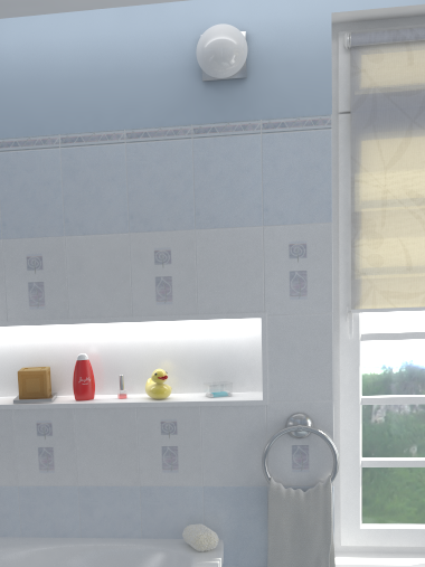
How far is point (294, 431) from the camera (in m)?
3.78
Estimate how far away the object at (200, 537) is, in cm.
386.5
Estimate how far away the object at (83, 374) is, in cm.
402.2
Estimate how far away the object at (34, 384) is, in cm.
408.6
